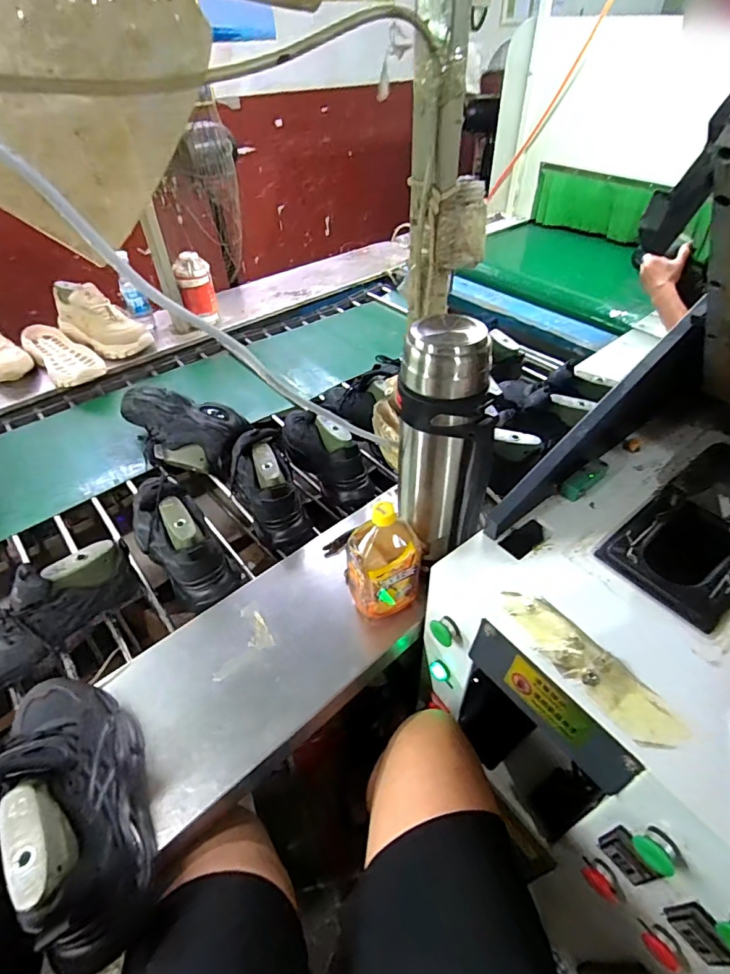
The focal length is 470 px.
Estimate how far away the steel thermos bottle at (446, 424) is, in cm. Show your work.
Edges: (446, 313), (443, 556)
Physical size across the view ≈ 32.6 cm
Size in the image = √((446 - 443)² + (556 - 313)²) = 243 px
Depth = focal length · physical size / size in the image = 470 · 32.6 / 243 = 63.1 cm
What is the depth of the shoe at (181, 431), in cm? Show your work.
Edges: (120, 402), (234, 444)
Physical size across the view ≈ 26.3 cm
Size in the image = √((234 - 120)² + (444 - 402)²) = 121 px
Depth = focal length · physical size / size in the image = 470 · 26.3 / 121 = 102.2 cm
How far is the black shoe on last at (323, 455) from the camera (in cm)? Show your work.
Edges: (289, 412), (371, 500)
Physical size across the view ≈ 25.1 cm
Size in the image = √((371 - 289)² + (500 - 412)²) = 120 px
Depth = focal length · physical size / size in the image = 470 · 25.1 / 120 = 98.3 cm
